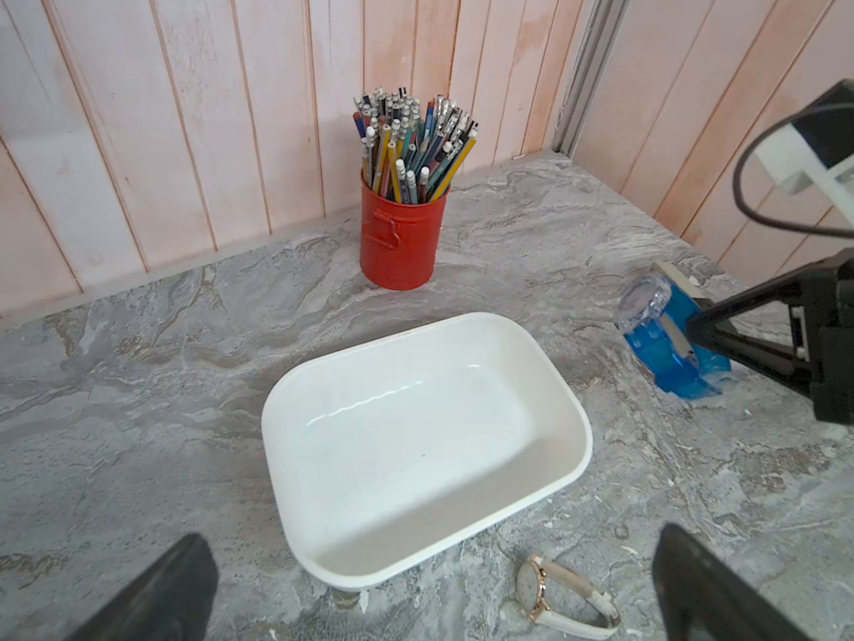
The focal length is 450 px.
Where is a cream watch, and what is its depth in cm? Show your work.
Position in the image: (531, 578)
Edge pixels: (516, 578), (618, 627)
Span in the image = √((618 − 516)² + (627 − 578)²) = 113 px
Physical span ≈ 7.9 cm
Distance = focal length × physical span ÷ span in the image = 450 × 7.9 ÷ 113 = 31.5 cm
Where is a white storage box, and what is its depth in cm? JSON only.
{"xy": [424, 430], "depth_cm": 40.0}
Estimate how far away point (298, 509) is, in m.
0.322
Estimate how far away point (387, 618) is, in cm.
31.2
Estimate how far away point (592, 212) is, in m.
0.678
